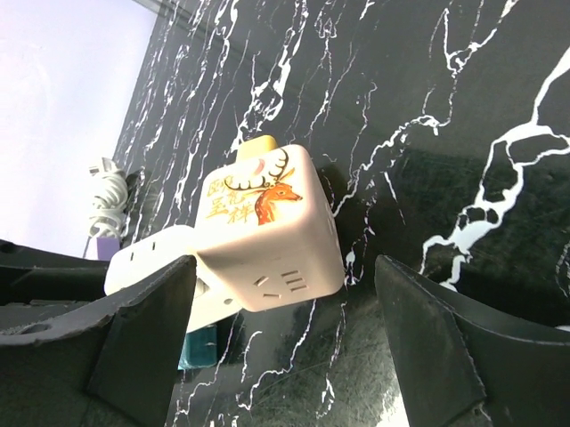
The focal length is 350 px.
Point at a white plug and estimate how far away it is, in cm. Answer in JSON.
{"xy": [151, 253], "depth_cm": 16.6}
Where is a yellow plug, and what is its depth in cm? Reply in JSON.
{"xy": [258, 146], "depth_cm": 19.7}
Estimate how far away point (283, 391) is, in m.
0.21
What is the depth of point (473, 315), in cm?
8.1
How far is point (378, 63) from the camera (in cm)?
20.7
